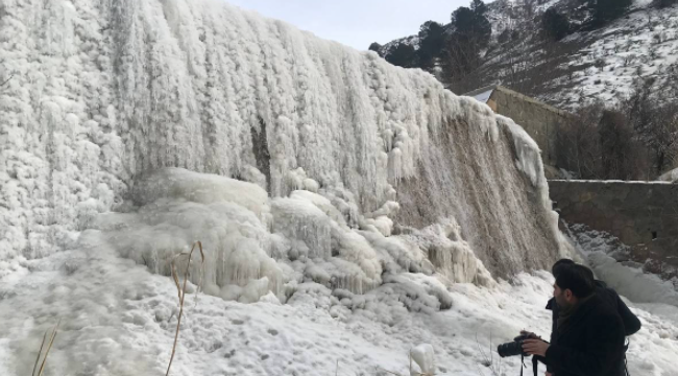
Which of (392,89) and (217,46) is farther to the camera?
(392,89)

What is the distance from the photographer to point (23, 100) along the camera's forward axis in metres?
4.28

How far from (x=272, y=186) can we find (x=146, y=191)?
1.48 meters

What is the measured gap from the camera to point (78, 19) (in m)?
4.99

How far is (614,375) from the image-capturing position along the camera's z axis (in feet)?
7.91

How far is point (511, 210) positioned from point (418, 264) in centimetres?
406

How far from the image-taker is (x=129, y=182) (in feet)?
15.8

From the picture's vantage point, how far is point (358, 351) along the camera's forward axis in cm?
420

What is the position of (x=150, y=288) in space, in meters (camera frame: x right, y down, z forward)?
(-1.51, 0.81, 3.87)

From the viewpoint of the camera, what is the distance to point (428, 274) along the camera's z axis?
6.14 meters

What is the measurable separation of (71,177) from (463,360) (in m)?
4.07

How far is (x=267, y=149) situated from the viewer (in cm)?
591

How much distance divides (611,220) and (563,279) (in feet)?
33.2

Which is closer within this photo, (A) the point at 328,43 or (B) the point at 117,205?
(B) the point at 117,205

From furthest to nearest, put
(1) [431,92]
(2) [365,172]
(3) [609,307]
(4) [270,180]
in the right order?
(1) [431,92], (2) [365,172], (4) [270,180], (3) [609,307]

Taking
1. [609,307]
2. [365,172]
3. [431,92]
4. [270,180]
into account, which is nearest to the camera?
[609,307]

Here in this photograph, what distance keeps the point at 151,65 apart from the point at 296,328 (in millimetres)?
3190

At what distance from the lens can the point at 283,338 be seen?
3.89 meters

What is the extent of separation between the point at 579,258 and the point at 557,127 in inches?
368

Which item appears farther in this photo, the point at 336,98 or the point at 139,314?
the point at 336,98

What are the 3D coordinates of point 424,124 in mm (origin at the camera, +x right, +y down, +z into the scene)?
(1431, -1062, 8109)

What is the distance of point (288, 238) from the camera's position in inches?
206

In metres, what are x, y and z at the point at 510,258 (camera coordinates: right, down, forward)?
(3.02, 1.24, 8.49)
